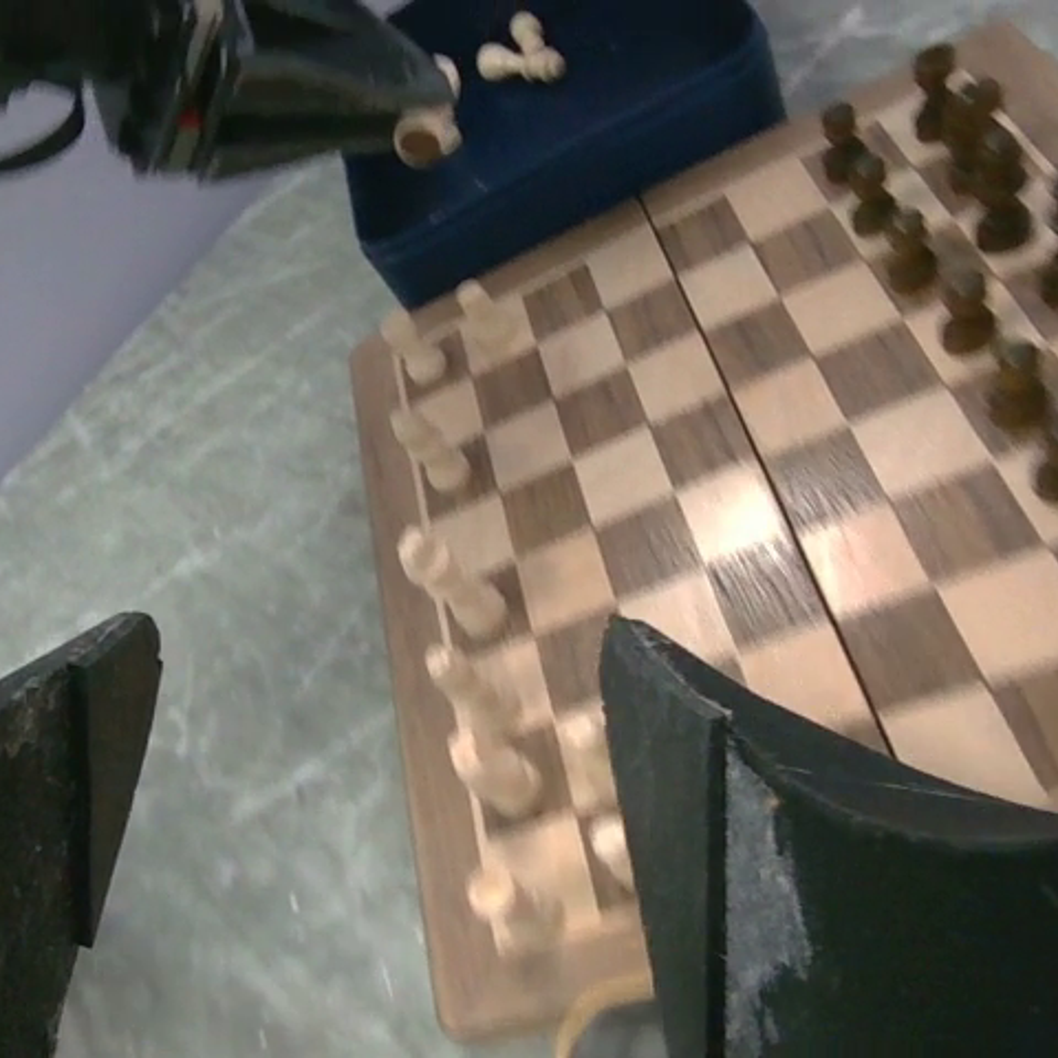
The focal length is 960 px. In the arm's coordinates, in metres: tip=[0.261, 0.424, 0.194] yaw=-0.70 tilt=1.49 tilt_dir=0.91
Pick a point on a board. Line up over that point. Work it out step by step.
Board: pixel (750, 486)
Spot straight below the gripper: (663, 880)
Gap right in the picture ≈ 0.047 m
Gap up in the picture ≈ 0.117 m
Picture right, in the arm's axes = (cos(yaw), sin(yaw)) = (cos(-0.70), sin(-0.70)) = (0.765, -0.644)
Picture up, in the arm's axes = (-sin(yaw), cos(yaw)) = (0.644, 0.765)
Move = gap right * picture right + gap up * picture up = 0.047 * (0.765, -0.644) + 0.117 * (0.644, 0.765) = (0.111, 0.059) m
Goal = tip + move = (0.261, 0.424) + (0.111, 0.059) = (0.372, 0.483) m
Length of the move = sqrt(0.111^2 + 0.059^2) = 0.126 m
Lined up already (within 0.02 m)? 0.126 >= 0.02, so no
